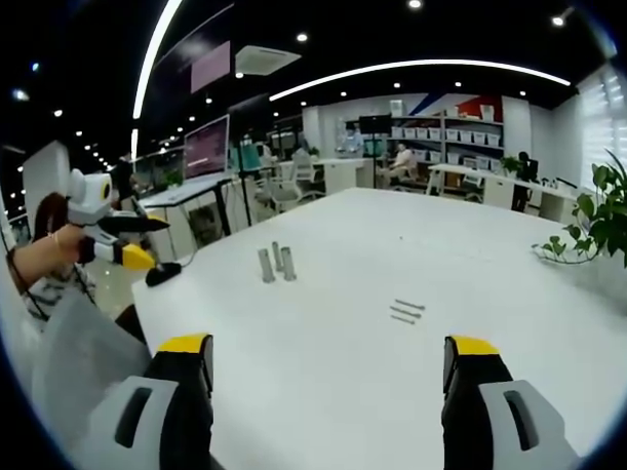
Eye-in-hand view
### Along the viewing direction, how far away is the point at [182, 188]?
About 0.79 m

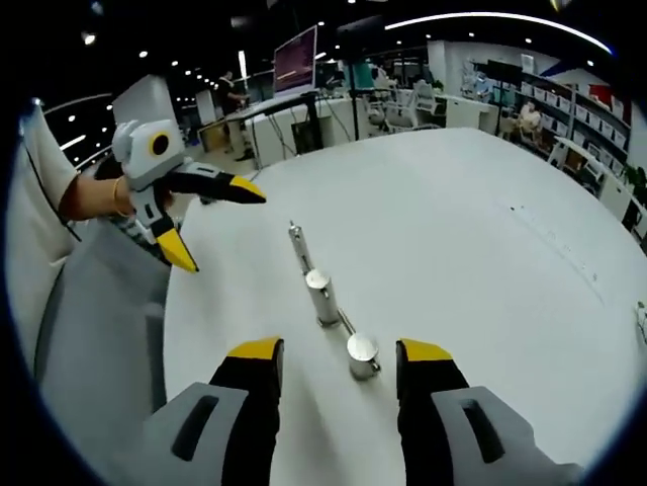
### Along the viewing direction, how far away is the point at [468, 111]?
About 2.29 m

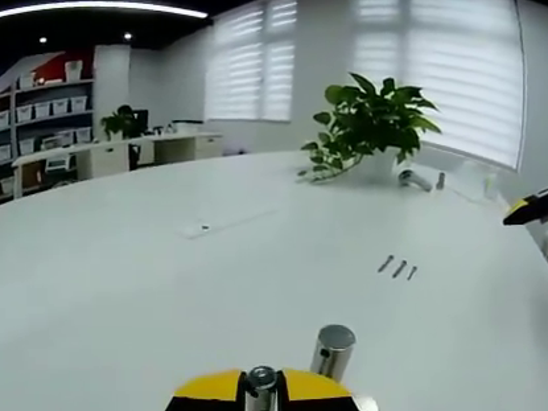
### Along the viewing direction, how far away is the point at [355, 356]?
About 0.19 m

